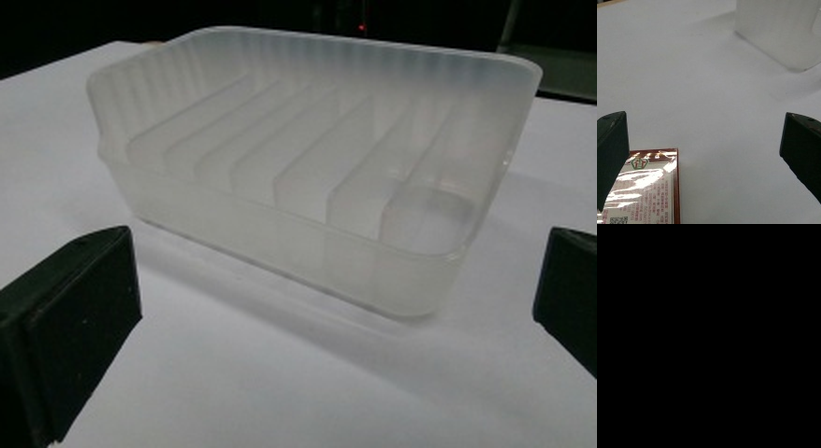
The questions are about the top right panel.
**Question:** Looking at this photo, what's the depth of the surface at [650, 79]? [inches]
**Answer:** Looks like 9.5 inches.

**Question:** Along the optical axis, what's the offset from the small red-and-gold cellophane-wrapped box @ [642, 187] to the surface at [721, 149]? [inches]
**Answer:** Around 2.0 inches, I think.

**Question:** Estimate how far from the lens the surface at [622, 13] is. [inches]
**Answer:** 13.3 inches, roughly.

